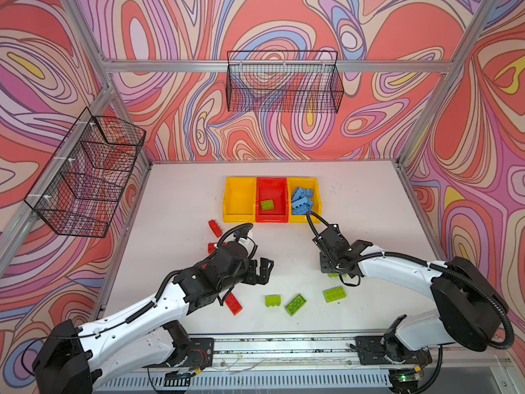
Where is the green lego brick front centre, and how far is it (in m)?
(297, 303), 0.818 m
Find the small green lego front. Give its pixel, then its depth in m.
(269, 301), 0.819 m
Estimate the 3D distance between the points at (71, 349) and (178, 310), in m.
0.182
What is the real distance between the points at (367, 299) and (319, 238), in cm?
32.6
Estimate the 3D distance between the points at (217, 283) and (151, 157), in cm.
87.6
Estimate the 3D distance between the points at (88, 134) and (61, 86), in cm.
14.1
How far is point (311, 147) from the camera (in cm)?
124.2
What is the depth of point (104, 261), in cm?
94.9
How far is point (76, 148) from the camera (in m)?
0.748
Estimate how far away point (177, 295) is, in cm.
52.9
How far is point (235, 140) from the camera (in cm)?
120.5
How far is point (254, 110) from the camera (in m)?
1.098
